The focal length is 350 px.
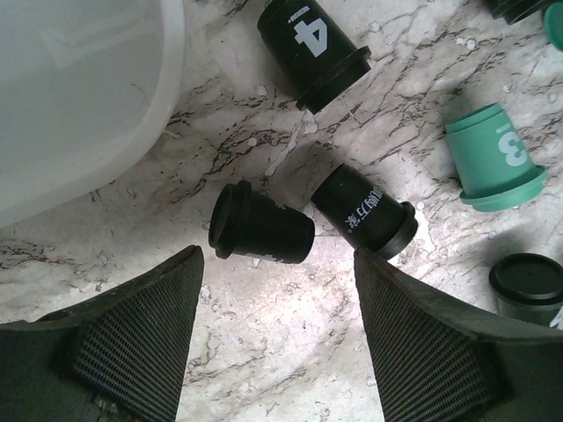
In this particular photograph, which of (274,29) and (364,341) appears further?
(364,341)

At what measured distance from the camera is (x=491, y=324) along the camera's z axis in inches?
2.71

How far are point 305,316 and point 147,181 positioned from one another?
0.111 m

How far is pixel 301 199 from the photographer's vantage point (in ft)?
0.576

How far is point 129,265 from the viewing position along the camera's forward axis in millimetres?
178

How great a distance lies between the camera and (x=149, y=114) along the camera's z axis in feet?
0.321

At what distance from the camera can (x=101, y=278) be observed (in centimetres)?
17.9

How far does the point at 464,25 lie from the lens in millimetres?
159

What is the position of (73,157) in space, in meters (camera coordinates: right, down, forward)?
(-0.097, -0.026, 0.160)

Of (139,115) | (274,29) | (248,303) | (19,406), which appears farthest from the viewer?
(248,303)

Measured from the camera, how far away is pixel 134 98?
0.155 m

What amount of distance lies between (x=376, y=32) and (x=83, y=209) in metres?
0.164

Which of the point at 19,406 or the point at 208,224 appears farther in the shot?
the point at 208,224

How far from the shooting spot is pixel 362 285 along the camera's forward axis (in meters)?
0.136

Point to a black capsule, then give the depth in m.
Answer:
[528, 283], 0.171 m

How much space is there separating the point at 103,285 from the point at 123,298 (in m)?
0.107

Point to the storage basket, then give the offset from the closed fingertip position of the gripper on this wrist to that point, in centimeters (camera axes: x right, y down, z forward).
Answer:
(106, 105), offset (-7.3, -6.6, 0.5)

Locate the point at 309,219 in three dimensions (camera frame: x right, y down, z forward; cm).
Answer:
(1.3, 0.3, 16.3)

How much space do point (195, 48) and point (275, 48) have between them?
0.131 ft
